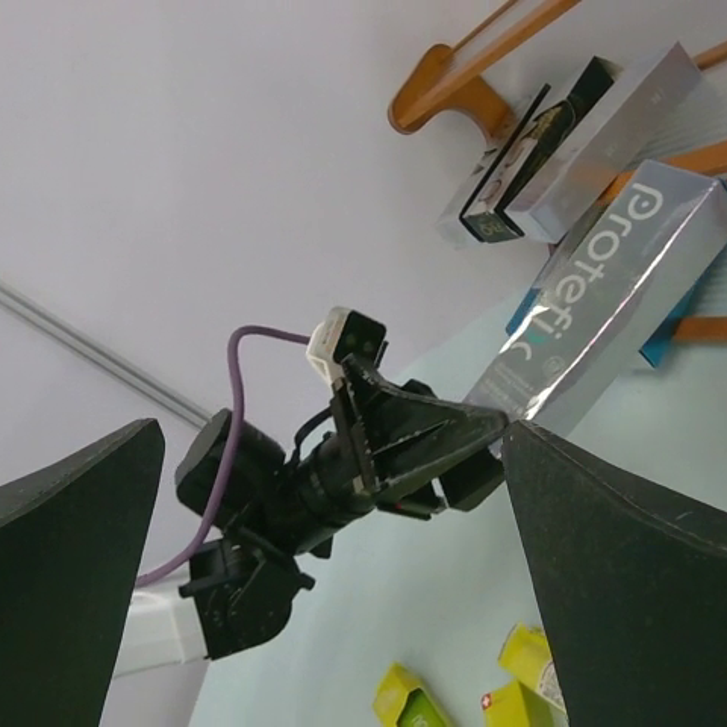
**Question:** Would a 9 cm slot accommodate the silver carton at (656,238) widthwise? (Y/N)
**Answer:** Y

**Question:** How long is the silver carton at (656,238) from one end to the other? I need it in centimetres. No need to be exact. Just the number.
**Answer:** 14

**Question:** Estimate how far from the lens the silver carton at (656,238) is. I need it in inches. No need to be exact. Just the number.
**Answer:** 11

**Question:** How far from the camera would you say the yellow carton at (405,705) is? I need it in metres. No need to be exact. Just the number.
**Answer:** 0.50

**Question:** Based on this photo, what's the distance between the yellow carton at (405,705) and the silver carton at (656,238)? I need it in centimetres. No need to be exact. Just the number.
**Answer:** 42

